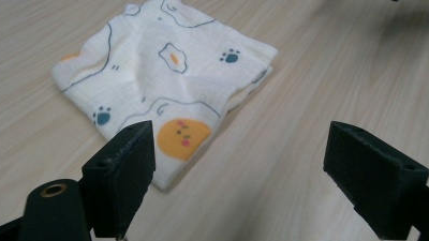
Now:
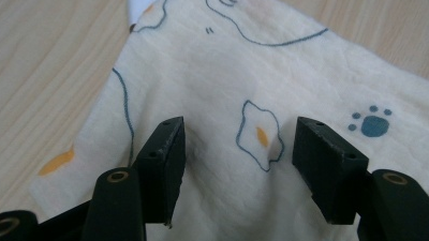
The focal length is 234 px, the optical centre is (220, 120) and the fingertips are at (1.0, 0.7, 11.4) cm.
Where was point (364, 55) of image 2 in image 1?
[230, 30]
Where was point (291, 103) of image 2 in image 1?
[194, 49]
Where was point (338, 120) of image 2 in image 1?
[215, 56]
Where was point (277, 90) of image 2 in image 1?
[189, 44]
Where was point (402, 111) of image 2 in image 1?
[245, 52]
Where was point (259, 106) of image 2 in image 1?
[176, 48]
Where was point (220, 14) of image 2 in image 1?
[167, 13]
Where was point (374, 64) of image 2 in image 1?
[235, 34]
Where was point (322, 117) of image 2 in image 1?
[208, 55]
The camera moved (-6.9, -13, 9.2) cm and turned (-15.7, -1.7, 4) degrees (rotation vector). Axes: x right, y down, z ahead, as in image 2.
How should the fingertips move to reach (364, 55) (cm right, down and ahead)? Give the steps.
Match in image 1: (230, 30)
Lens distortion: small
Corrected for the turn = (230, 30) rotated by (15.7, 1.7, -4) degrees = (229, -56)
Parallax in x = 229 - 364 = -135 px
Pixels from centre = 229 - 220 = 9 px
Depth = (focal length * move right - pixels from centre * move ahead) / parallax = (234 * (-6.9) - 9 * 9.2) / (-135) = (-1614.6 - 82.8) / (-135) = -1697.4 / (-135) = 12.6 cm
Right of the camera = (x - centre x) * depth / focal length = (364 - 220) * 12.6 / 234 = 7.8 cm
Down from the camera = (y - centre y) * depth / focal length = (55 - 120) * 12.6 / 234 = -3.5 cm
Offset = (right, down, depth) - fingertips = (7.8, -3.5, 12.6) - (1.0, 0.7, 11.4) = (6.8, -4.2, 1.2) cm
Between the fingers? no
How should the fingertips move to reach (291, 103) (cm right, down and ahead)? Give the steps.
Match in image 1: (194, 49)
Lens distortion: small
Corrected for the turn = (194, 49) rotated by (15.7, 1.7, -4) degrees = (190, -27)
Parallax in y = -27 - 103 = -130 px
Pixels from centre = -27 - 120 = -147 px
Depth = (focal length * move down - pixels from centre * move ahead) / parallax = (234 * (-13) - (-147) * 9.2) / (-130) = (-3042 - (-1352.4)) / (-130) = -1689.6 / (-130) = 13.0 cm
Right of the camera = (x - centre x) * depth / focal length = (291 - 220) * 13.0 / 234 = 3.9 cm
Down from the camera = (y - centre y) * depth / focal length = (103 - 120) * 13.0 / 234 = -0.9 cm
Offset = (right, down, depth) - fingertips = (3.9, -0.9, 13.0) - (1.0, 0.7, 11.4) = (2.9, -1.6, 1.6) cm
Between the fingers? no
